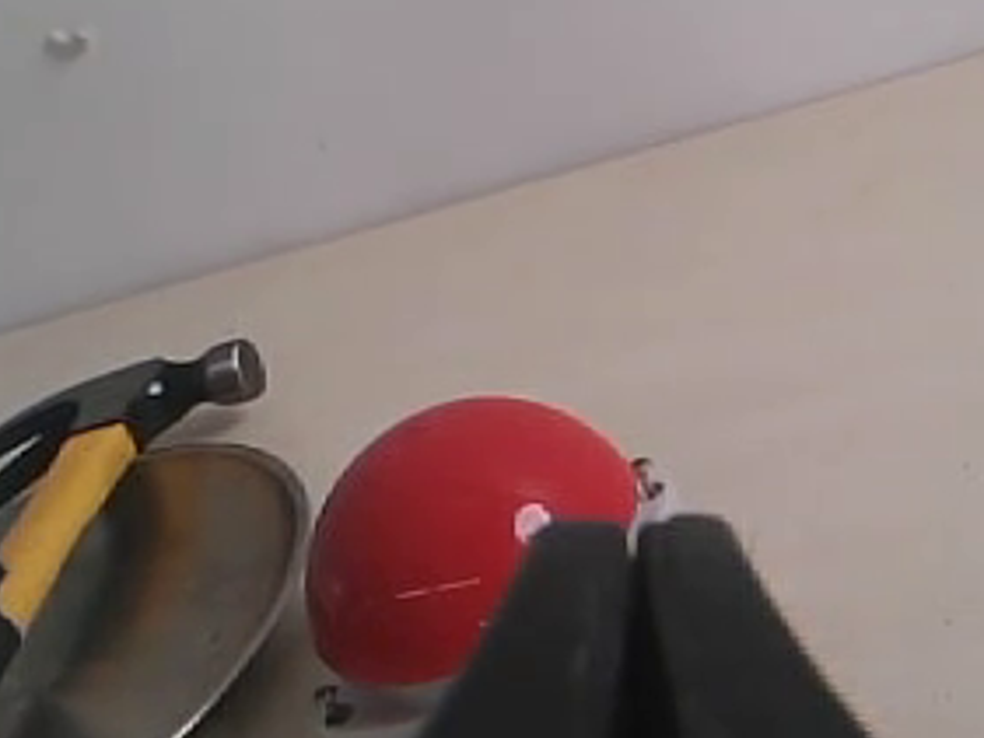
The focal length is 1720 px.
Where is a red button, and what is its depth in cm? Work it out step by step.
Location: (439, 533)
Opposite edges: (316, 642), (579, 416)
Apparent span = √((579 − 316)² + (642 − 416)²) = 347 px
True span ≈ 8.9 cm
Distance from the camera = focal length × true span / apparent span = 1720 × 8.9 / 347 = 44.1 cm
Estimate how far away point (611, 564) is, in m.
0.107
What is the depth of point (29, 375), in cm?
79.3
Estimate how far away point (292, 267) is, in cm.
78.0
